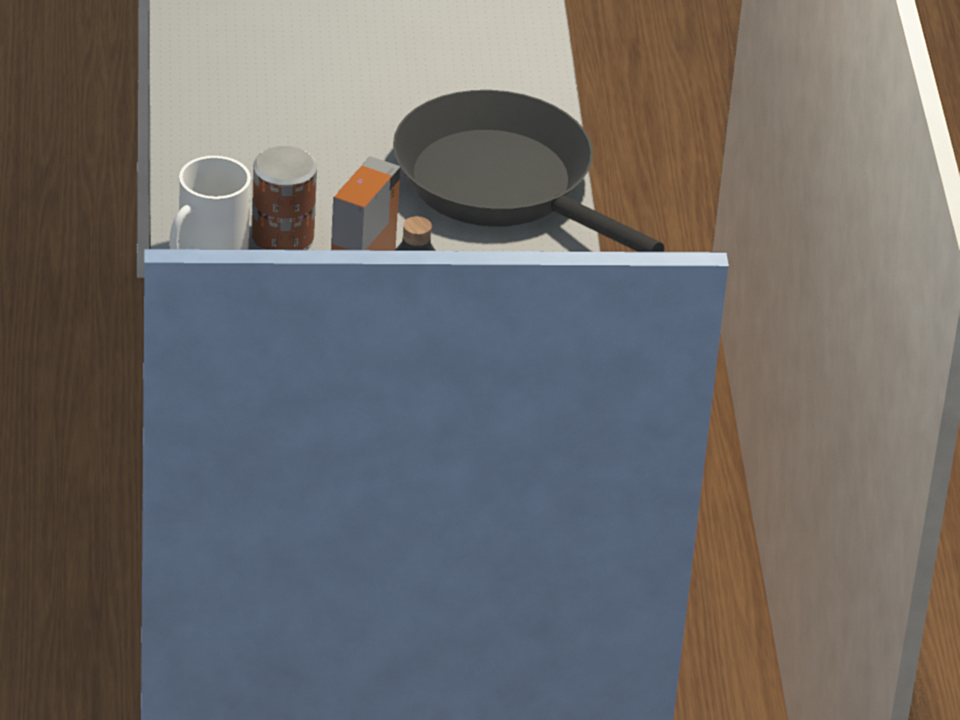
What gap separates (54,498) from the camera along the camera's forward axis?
18.537 feet

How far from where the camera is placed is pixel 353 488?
4.027 m

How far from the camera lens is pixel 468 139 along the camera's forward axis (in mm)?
4986

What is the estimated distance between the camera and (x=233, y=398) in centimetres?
394.5

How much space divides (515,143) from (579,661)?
976 mm

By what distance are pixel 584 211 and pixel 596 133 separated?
5.216ft

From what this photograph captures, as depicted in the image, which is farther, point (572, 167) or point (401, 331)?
point (572, 167)

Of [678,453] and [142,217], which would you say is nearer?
[678,453]

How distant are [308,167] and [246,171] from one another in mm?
72

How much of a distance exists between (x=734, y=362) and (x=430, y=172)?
3.498ft

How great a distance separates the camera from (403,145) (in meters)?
4.925

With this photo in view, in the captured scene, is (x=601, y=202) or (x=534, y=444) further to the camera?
(x=601, y=202)

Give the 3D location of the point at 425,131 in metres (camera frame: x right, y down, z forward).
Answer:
(-0.066, -0.277, 4.968)

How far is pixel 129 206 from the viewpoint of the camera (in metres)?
6.172

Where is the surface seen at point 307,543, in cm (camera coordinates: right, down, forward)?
(-17.1, 18.2, 406.9)

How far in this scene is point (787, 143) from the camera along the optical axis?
17.774ft

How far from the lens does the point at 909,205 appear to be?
4.574m
